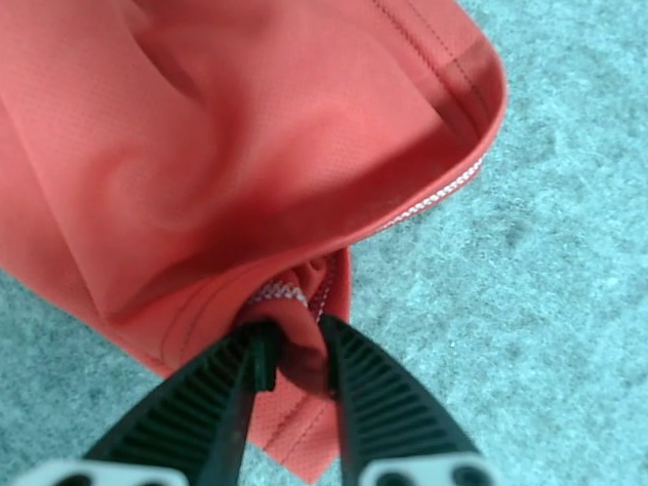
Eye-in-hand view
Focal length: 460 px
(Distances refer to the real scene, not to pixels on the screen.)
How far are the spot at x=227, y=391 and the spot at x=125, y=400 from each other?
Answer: 7.2 cm.
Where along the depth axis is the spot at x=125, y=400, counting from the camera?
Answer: 15.0 cm.
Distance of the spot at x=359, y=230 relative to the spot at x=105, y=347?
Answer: 9.1 cm.
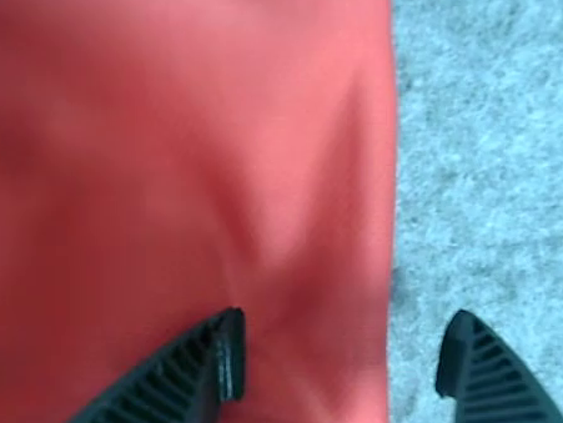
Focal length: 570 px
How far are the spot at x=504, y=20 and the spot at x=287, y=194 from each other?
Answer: 6.8 cm.
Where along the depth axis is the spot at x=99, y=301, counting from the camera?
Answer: 13.1 cm.
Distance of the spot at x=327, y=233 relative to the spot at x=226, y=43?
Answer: 5.4 cm.
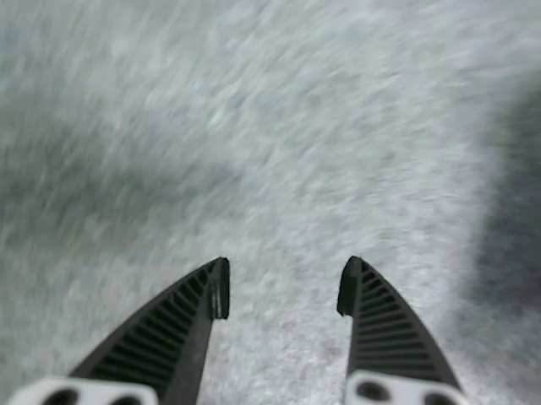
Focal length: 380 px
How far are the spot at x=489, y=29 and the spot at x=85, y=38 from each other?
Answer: 20.8 cm.
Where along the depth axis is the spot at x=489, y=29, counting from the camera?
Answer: 19.6 cm.
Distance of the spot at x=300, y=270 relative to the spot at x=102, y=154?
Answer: 12.0 cm.
